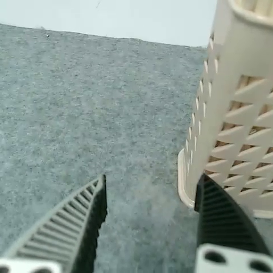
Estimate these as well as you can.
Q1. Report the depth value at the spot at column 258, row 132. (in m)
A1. About 0.169 metres from the camera.

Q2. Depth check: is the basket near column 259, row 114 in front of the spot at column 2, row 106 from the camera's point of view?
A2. yep

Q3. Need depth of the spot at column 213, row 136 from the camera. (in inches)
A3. The depth is 7.0 inches.

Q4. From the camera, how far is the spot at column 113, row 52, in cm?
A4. About 37.5 centimetres.

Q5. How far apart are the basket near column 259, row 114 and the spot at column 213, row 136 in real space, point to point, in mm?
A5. roughly 32 millimetres

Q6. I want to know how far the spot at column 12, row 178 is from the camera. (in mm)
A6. Depth: 237 millimetres.

